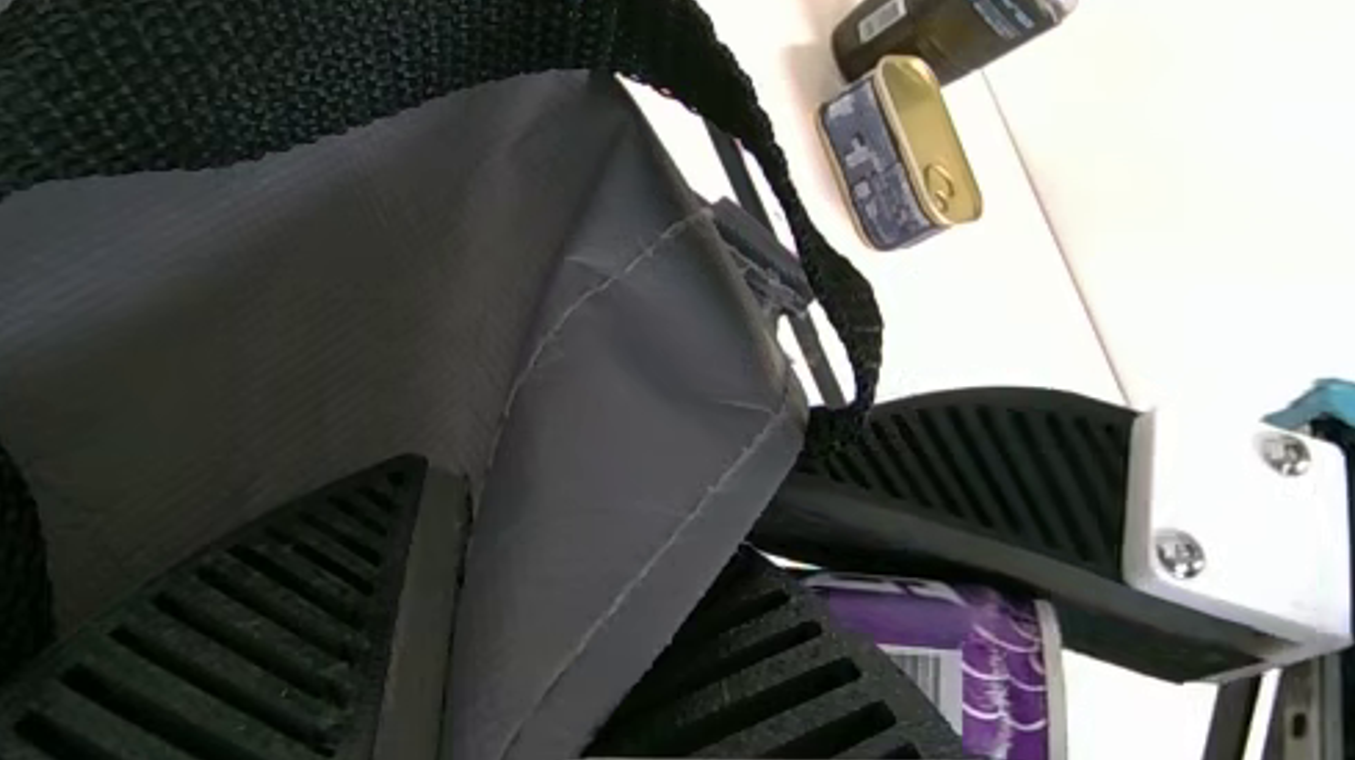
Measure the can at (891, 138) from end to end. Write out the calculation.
Actual size ≈ 9.2 cm
Endpoints: (866, 76), (930, 235)
Apparent size = √((930 - 866)² + (235 - 76)²) = 171 px
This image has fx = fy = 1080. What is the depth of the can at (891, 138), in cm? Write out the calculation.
Depth = focal length · actual size / apparent size = 1080 · 9.2 / 171 = 58.1 cm
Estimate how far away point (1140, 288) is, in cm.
70.7
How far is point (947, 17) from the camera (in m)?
0.581
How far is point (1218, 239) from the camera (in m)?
0.667
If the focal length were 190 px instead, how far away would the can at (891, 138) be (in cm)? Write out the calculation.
Depth = focal length · actual size / apparent size = 190 · 9.2 / 171 = 10.2 cm
